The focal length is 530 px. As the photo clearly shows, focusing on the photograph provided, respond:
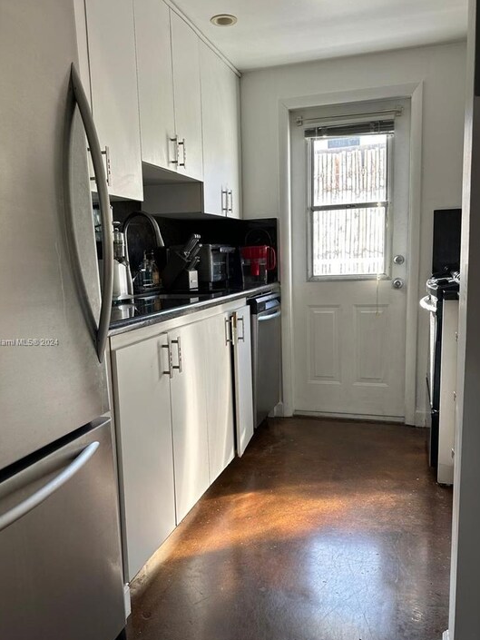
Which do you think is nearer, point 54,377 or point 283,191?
point 54,377

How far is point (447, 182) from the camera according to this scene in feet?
10.8

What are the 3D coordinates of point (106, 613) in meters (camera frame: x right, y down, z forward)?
(-0.36, 0.79, 1.39)

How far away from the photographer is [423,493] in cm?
246

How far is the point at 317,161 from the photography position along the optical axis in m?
3.57

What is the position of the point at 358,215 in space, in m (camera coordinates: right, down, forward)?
(0.78, -0.68, 3.52)

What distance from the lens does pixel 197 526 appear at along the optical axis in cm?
222

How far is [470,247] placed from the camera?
3.66ft

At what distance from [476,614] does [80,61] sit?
196 cm

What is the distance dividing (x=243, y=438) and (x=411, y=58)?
2454mm

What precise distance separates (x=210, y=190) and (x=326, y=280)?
1.05m

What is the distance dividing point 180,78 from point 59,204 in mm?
1666

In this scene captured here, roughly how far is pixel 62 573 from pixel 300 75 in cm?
321

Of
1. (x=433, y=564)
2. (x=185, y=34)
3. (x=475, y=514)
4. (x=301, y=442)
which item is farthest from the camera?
(x=301, y=442)

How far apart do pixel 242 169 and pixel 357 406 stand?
1788 millimetres

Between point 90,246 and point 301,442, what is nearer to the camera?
point 90,246

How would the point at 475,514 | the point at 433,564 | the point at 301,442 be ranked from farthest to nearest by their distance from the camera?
the point at 301,442 > the point at 433,564 > the point at 475,514

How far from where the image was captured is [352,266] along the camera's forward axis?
357 cm

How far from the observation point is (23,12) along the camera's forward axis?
1.12 metres

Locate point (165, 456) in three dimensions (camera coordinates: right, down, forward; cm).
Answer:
(-27, 50, 192)

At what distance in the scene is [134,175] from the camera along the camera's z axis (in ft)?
7.05

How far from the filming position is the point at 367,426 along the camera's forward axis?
11.4ft

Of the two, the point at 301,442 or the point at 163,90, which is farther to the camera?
the point at 301,442
